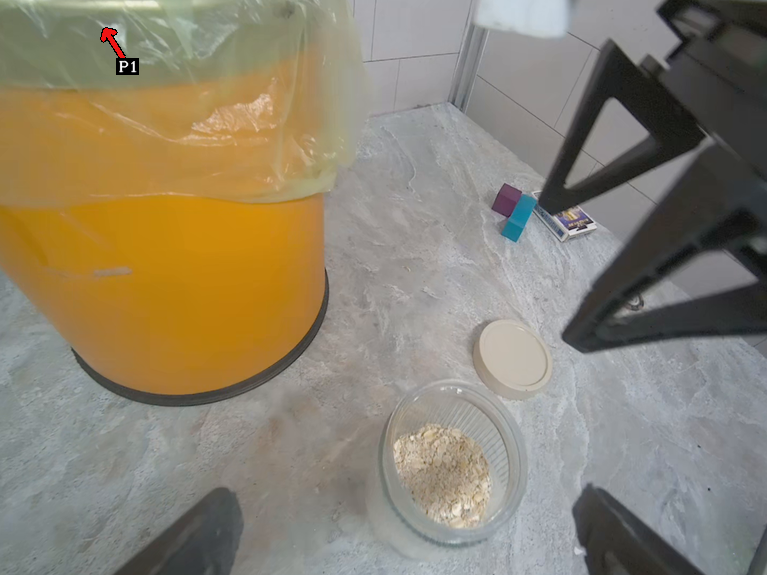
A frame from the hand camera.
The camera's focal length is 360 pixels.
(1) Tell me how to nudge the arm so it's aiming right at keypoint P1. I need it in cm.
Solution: left by 9.8 centimeters, up by 10.7 centimeters
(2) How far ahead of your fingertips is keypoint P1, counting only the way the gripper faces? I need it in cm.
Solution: 7.7 centimeters
